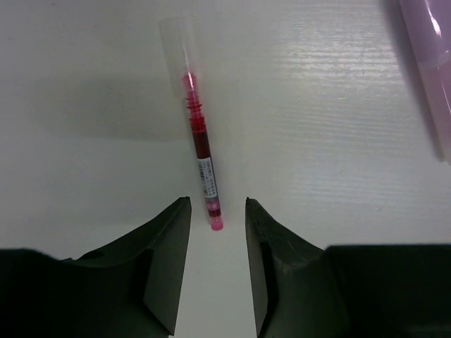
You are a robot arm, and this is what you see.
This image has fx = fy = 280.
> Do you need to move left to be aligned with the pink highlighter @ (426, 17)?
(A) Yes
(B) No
(B)
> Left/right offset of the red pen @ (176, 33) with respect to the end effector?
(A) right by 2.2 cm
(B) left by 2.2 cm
(B)
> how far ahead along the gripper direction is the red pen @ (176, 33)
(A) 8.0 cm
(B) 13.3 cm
(A)
